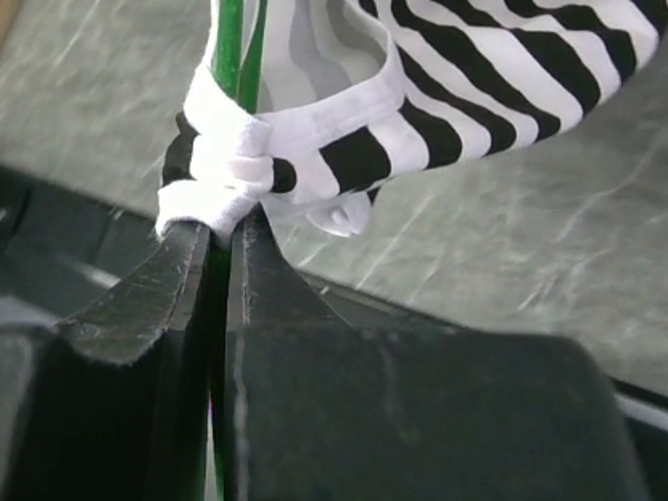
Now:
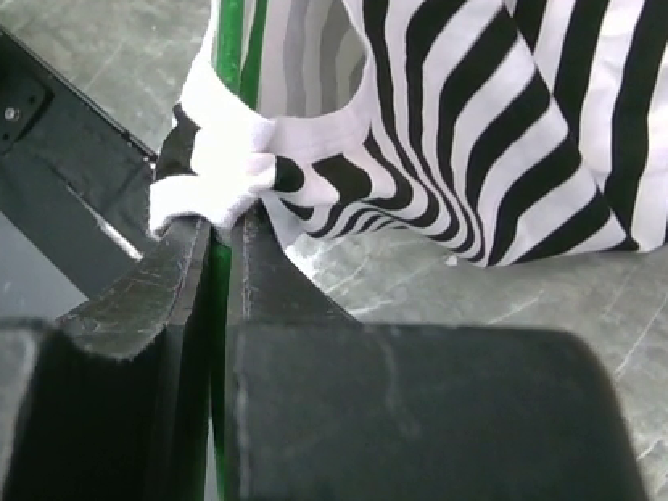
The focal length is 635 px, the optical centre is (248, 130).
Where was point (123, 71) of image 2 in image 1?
[79, 152]
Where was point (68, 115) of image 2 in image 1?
[45, 202]
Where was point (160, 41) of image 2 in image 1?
[100, 119]
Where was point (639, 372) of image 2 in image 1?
[522, 222]
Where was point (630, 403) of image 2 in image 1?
[524, 249]
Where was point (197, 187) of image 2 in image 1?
moved
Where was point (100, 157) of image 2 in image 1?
[77, 223]
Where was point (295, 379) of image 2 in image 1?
on the gripper
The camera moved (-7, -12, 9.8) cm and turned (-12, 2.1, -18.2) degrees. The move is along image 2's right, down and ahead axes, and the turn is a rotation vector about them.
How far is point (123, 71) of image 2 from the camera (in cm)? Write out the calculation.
In image 1: (79, 152)
Lens distortion: small
Without the rotation = (79, 152) rotated by (12, -2.1, 18.2) degrees = (73, -40)
Shift in y = -40 - 71 = -111 px
Pixels from centre = -40 - 130 = -170 px
Depth = (focal length * move down - pixels from centre * move ahead) / shift = (635 * (-12) - (-170) * 9.8) / (-111) = (-7620 - (-1666)) / (-111) = -5954 / (-111) = 53.6 cm
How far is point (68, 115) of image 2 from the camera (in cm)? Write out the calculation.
In image 1: (45, 202)
Lens distortion: small
Without the rotation = (45, 202) rotated by (12, -2.1, 18.2) degrees = (26, -2)
Shift in y = -2 - 115 = -117 px
Pixels from centre = -2 - 130 = -132 px
Depth = (focal length * move down - pixels from centre * move ahead) / shift = (635 * (-12) - (-132) * 9.8) / (-117) = (-7620 - (-1293.6)) / (-117) = -6326.4 / (-117) = 54.1 cm
